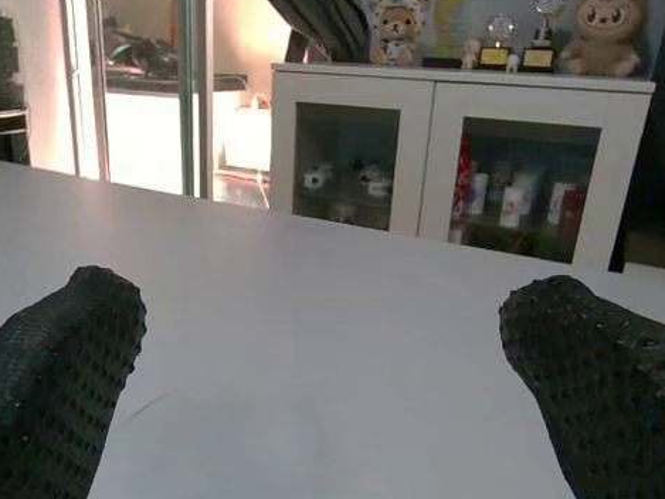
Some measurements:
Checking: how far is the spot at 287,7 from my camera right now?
134.3 cm
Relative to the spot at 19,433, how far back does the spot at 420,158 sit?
103.1 cm
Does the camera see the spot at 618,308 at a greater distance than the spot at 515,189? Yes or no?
No
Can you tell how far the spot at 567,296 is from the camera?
9.2 cm
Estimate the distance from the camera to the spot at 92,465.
8.1 cm
